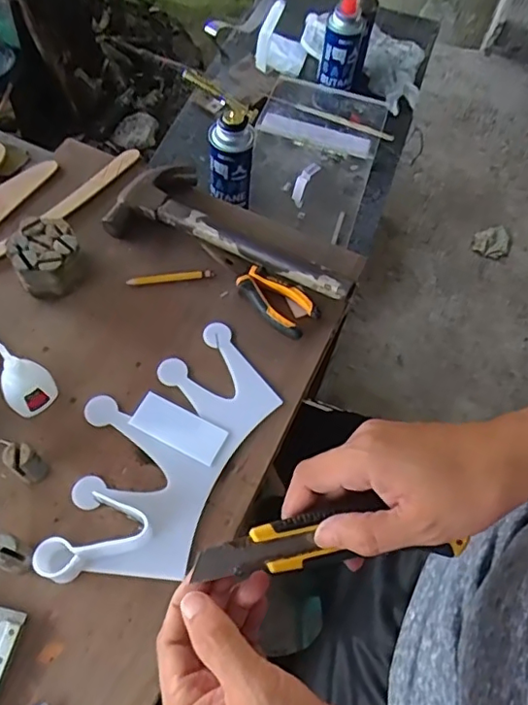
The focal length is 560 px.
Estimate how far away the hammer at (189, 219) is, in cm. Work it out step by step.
Edge pixels: (106, 213), (352, 284)
Actual size across the view ~ 29.7 cm
Apparent size = sqrt((352 - 106)**2 + (284 - 213)**2) = 256 px
Depth = focal length * actual size / apparent size = 560 * 29.7 / 256 = 65.0 cm
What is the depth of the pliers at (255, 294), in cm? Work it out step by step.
Edge pixels: (200, 243), (301, 336)
Actual size across the view ~ 15.3 cm
Apparent size = sqrt((301 - 200)**2 + (336 - 243)**2) = 137 px
Depth = focal length * actual size / apparent size = 560 * 15.3 / 137 = 62.5 cm
